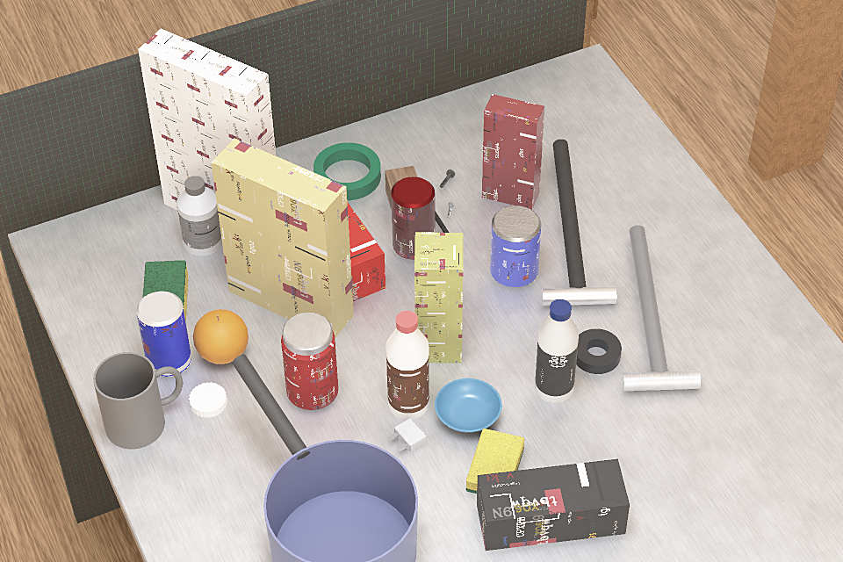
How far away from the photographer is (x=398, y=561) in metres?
2.248

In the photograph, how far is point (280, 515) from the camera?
235.2 cm

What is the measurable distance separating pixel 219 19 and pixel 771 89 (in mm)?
1439

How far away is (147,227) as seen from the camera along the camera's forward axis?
9.011ft

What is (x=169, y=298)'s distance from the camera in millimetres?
2487

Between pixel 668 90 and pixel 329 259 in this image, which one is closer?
pixel 329 259

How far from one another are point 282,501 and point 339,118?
862mm

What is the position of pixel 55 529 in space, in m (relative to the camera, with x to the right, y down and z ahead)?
(-0.721, 0.489, 3.448)

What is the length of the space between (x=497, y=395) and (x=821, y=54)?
65.83 inches

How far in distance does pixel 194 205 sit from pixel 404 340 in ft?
1.481

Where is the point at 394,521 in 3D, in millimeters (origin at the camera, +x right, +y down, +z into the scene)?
(-36, 326, 2374)

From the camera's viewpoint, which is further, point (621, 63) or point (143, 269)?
point (621, 63)

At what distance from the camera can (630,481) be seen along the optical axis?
2418mm

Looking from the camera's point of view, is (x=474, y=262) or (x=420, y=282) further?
(x=474, y=262)

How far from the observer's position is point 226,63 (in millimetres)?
2514

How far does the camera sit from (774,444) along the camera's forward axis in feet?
8.064

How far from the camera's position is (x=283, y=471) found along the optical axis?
2.308m
